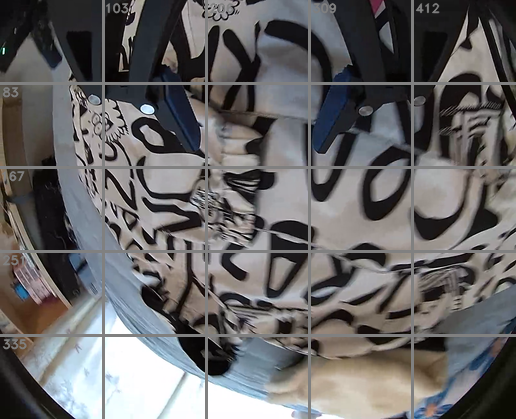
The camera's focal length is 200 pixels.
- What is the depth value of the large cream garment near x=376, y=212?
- 13.3 centimetres
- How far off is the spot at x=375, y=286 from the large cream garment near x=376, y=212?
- 7.9 centimetres
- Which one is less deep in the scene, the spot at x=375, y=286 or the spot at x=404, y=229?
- the spot at x=404, y=229
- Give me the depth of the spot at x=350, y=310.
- 18.2 centimetres
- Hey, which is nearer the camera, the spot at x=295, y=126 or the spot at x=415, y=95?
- the spot at x=415, y=95
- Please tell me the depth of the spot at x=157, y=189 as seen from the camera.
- 21.1 centimetres
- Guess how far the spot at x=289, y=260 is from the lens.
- 18.4 centimetres
